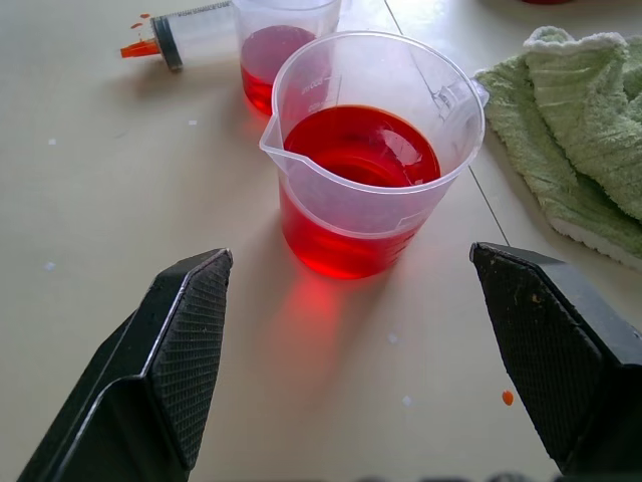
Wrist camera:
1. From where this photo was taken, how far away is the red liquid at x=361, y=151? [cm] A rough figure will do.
About 23 cm from the camera.
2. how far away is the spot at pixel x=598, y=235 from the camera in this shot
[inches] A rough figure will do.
It's 11 in away.
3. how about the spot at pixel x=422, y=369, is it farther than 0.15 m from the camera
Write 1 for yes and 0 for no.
1
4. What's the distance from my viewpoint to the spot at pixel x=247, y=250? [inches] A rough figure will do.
I'd say 10 in.
